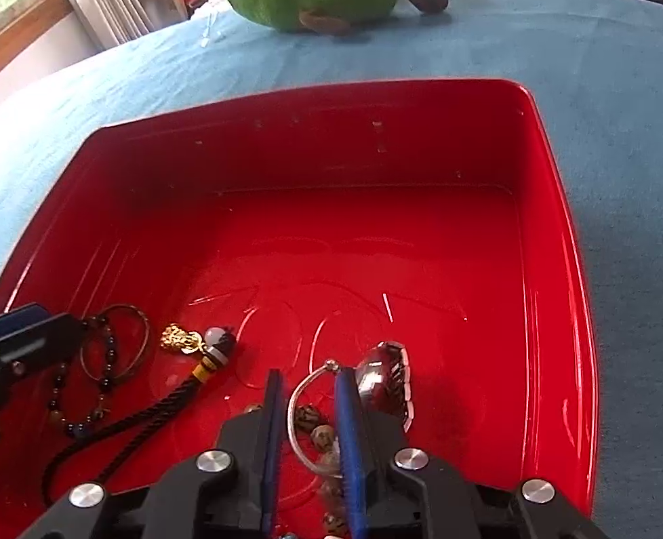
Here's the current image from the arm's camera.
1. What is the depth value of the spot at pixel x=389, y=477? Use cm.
Roughly 7.6 cm.
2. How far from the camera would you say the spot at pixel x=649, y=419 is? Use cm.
Roughly 12.8 cm.
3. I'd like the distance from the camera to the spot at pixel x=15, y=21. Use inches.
Roughly 43.6 in.
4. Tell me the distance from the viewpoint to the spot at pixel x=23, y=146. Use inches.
Roughly 16.6 in.
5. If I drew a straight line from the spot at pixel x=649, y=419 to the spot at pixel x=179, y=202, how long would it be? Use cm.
Roughly 28.5 cm.
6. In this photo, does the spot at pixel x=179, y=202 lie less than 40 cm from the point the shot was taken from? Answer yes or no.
Yes.
